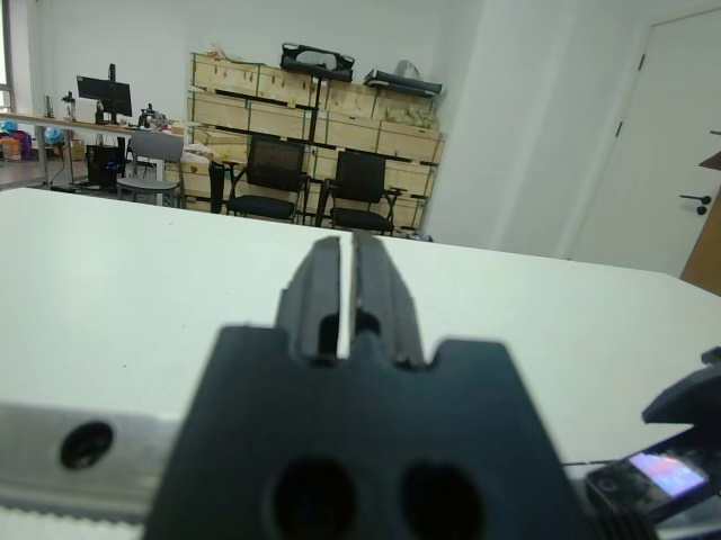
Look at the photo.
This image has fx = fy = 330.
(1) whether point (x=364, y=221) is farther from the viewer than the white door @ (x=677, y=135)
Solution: yes
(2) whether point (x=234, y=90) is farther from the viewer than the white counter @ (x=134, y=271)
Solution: yes
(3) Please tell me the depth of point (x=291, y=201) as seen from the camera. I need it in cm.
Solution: roughly 273.0 centimeters
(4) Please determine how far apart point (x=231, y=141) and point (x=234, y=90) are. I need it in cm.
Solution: roughly 39.9 centimeters
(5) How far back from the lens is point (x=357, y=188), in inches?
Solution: roughly 104.9 inches
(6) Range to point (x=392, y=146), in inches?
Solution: roughly 107.5 inches
